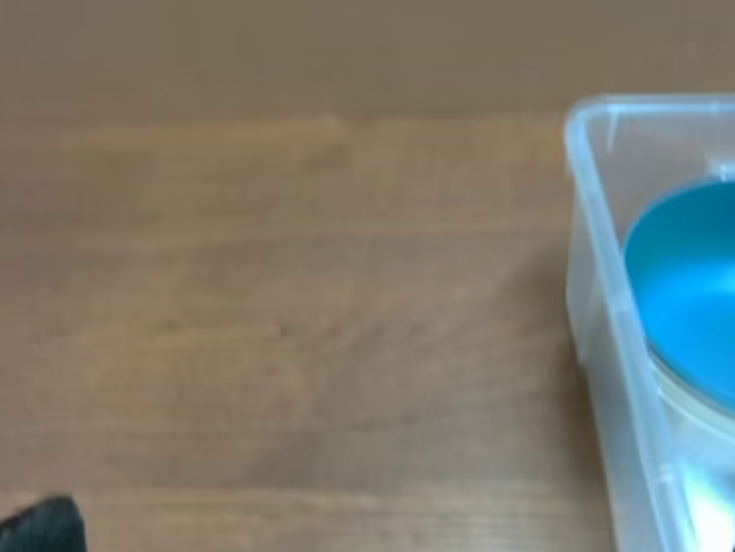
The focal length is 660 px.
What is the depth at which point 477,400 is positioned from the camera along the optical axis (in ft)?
1.343

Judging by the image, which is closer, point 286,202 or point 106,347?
point 106,347

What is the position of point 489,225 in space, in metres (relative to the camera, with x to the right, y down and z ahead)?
(0.096, -0.039, 0.511)

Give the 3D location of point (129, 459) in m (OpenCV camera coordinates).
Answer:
(-0.142, 0.110, 0.404)

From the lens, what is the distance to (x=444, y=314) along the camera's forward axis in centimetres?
45.6

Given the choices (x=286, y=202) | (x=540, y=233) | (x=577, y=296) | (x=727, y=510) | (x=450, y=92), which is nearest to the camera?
(x=727, y=510)

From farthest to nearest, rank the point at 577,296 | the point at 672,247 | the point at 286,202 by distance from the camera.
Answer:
the point at 286,202 > the point at 577,296 > the point at 672,247

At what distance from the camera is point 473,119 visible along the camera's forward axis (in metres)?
0.604

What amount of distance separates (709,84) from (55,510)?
0.649m

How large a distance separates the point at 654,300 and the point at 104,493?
0.348m

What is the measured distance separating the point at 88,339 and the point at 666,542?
390 mm

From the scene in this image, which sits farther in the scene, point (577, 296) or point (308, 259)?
point (308, 259)

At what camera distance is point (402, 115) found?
24.27 inches

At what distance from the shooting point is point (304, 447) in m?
0.398

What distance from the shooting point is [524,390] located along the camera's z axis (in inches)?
16.21

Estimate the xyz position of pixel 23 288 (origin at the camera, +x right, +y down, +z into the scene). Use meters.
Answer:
(-0.254, 0.009, 0.507)

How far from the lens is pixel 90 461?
0.405 meters

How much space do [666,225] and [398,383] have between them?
0.627 ft

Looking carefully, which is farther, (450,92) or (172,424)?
(450,92)

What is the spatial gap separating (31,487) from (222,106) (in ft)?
1.222

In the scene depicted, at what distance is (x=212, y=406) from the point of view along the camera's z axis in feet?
1.391

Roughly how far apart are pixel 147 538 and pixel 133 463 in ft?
0.163

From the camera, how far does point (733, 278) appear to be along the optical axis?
0.405 meters
